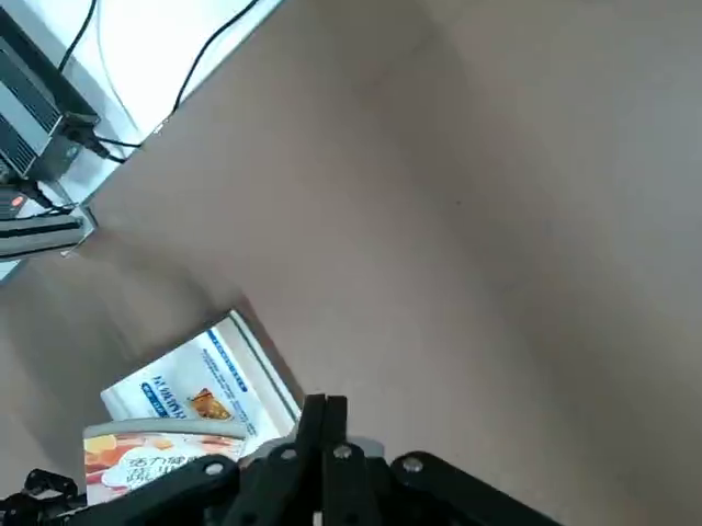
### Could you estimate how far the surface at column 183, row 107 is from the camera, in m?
~0.530 m

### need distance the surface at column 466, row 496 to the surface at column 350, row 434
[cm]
~50.3 cm

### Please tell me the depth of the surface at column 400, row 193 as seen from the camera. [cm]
~47.9 cm

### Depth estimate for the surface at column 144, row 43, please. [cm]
~53.0 cm

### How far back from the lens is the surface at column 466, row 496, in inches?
~3.5 in

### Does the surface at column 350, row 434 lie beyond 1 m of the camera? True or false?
false

